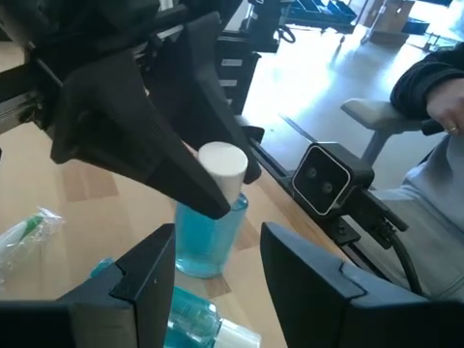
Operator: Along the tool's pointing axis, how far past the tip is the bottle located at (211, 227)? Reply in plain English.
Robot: The bottle located at (211, 227) is 4.4 centimetres ahead.
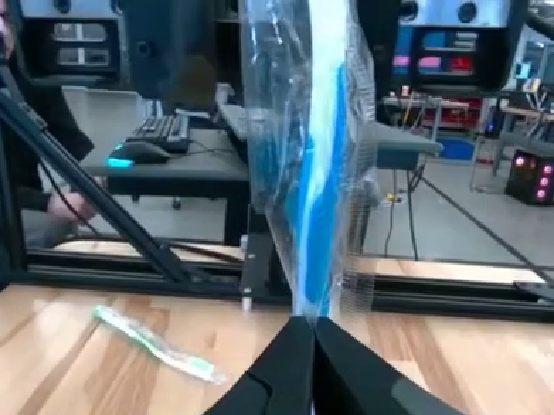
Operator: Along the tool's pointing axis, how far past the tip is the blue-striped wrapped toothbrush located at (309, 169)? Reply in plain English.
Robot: The blue-striped wrapped toothbrush located at (309, 169) is 2.4 centimetres ahead.
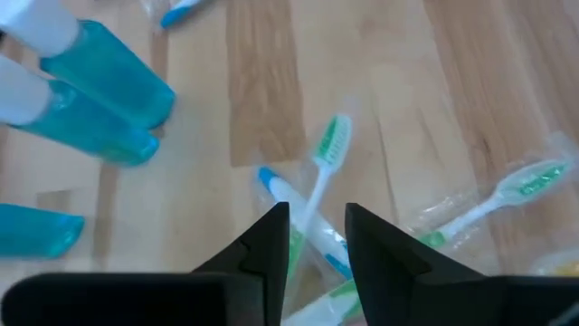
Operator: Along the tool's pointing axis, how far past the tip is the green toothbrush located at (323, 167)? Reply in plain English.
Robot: The green toothbrush located at (323, 167) is 5.8 centimetres ahead.
